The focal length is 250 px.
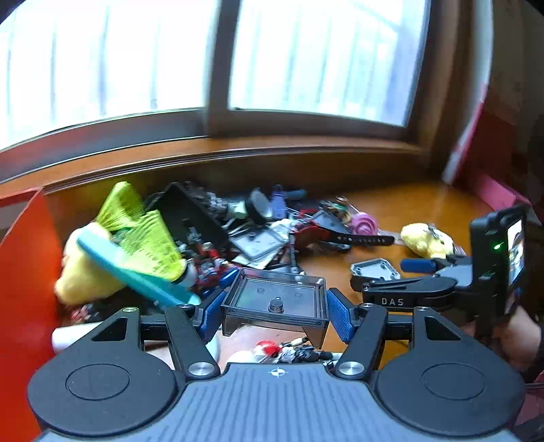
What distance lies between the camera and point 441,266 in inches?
9.84

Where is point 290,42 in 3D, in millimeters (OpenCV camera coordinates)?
(33, -496, 528)

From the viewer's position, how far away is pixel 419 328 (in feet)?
0.248

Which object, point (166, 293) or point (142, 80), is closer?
point (166, 293)

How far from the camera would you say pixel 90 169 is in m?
0.268

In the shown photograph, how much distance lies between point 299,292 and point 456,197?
0.783 meters

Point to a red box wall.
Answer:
(27, 272)

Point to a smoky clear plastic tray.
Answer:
[275, 299]

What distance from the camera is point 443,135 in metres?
0.712

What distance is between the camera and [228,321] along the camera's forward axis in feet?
0.413

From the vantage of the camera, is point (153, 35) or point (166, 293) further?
point (153, 35)

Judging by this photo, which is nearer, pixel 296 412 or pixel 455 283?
pixel 296 412

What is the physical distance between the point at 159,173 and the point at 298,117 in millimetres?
324

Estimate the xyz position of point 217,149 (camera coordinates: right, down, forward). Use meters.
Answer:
(-0.092, -0.127, 0.366)

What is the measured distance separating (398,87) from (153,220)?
0.925 metres

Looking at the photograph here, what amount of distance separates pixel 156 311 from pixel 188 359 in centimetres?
17.3

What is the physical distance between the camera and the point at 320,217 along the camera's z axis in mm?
376

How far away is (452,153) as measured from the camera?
738mm

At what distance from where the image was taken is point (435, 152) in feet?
2.433
